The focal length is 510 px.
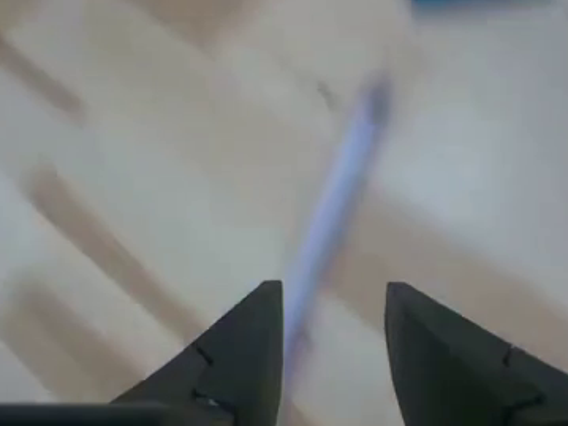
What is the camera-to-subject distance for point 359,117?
0.182 meters

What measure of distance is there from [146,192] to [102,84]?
0.052 meters

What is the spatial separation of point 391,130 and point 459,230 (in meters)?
0.041

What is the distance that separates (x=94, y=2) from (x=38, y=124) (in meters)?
0.058

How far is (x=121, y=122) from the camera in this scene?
0.200 m

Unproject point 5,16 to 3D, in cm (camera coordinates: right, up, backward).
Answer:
(-12.2, 8.6, -22.5)

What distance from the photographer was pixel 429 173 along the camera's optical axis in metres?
0.173

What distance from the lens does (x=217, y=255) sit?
17.9 cm

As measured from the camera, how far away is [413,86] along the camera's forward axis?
7.13 inches

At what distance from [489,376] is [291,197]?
0.119m

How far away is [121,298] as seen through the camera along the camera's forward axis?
0.597 ft

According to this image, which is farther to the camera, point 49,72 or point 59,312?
point 49,72

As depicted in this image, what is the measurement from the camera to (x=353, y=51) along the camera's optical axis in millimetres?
189

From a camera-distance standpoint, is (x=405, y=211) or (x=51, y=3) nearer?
(x=405, y=211)

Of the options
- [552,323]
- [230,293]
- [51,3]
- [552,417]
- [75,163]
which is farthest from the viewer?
[51,3]

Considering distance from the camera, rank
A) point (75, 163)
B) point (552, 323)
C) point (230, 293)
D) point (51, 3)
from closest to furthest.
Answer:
1. point (552, 323)
2. point (230, 293)
3. point (75, 163)
4. point (51, 3)

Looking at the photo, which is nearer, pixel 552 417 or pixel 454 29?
pixel 552 417

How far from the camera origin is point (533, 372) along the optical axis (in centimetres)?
6.7

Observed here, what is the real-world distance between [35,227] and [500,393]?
181 millimetres

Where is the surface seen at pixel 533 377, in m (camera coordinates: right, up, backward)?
(0.032, -0.021, -0.066)

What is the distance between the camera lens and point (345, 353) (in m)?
0.163

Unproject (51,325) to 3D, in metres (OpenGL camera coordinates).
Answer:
(-0.084, -0.040, -0.185)
